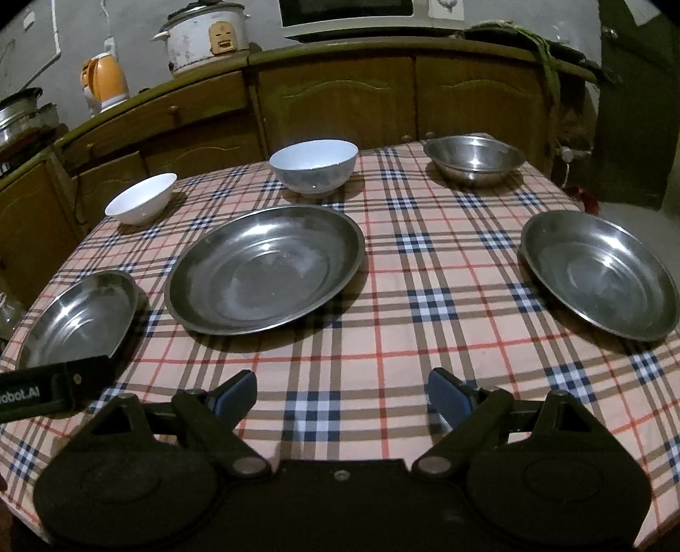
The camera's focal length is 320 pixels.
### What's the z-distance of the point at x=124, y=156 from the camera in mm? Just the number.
733

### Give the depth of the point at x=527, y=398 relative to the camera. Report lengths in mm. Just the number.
199

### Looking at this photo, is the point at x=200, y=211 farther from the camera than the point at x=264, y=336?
yes

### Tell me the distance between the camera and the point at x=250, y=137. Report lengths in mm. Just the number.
731

